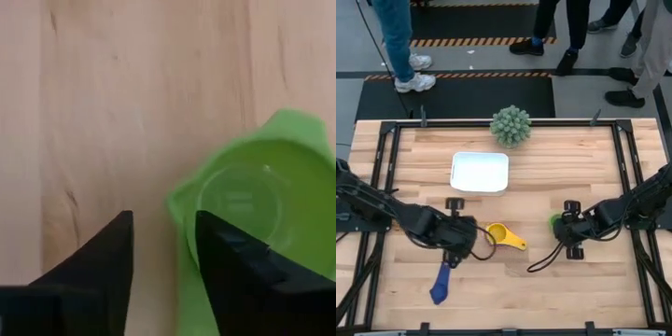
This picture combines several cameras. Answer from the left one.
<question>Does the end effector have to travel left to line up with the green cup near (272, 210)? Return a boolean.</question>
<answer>False</answer>
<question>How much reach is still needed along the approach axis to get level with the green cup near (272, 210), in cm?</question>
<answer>1.2</answer>
